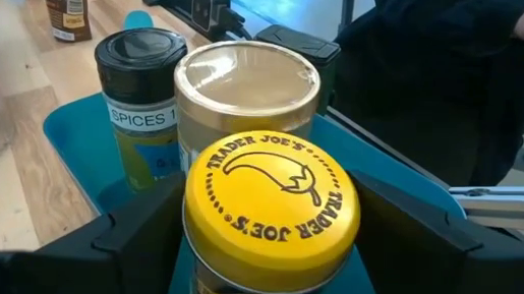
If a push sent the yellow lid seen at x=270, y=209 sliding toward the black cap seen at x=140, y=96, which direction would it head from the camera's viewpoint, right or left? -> left
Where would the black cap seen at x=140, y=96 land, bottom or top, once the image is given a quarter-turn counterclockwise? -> bottom
